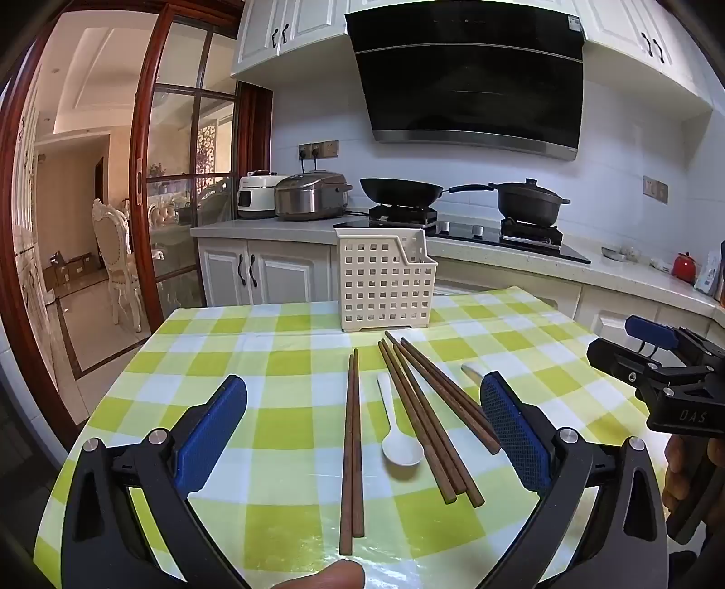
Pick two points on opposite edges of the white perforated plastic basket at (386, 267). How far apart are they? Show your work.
True size ~ 14.0 cm
Edges: (339, 279), (434, 274)
Apparent size = sqrt((434 - 339)**2 + (279 - 274)**2) = 95 px
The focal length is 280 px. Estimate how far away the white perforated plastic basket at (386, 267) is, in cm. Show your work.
Distance from the camera = focal length * true size / apparent size = 280 * 14.0 / 95 = 41.3 cm
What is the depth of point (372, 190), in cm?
91.6
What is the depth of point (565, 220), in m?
0.957
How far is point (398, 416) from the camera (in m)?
0.257
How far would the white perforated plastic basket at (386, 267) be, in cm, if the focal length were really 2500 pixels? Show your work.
Distance from the camera = focal length * true size / apparent size = 2500 * 14.0 / 95 = 368.4 cm
